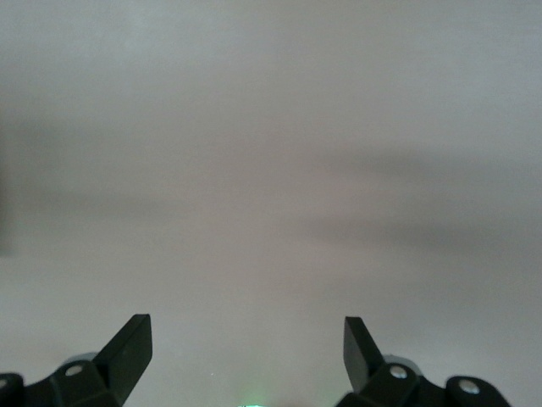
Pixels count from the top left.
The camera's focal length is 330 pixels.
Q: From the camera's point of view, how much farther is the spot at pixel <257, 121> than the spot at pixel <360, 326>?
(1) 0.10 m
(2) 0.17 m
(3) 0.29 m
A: (3) 0.29 m
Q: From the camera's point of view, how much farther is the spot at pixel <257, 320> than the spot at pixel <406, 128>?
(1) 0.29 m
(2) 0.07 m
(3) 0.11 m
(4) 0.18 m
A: (3) 0.11 m
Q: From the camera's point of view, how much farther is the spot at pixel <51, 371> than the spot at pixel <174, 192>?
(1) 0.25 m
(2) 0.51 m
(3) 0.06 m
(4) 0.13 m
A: (4) 0.13 m
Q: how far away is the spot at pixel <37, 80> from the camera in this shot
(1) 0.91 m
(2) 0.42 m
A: (2) 0.42 m
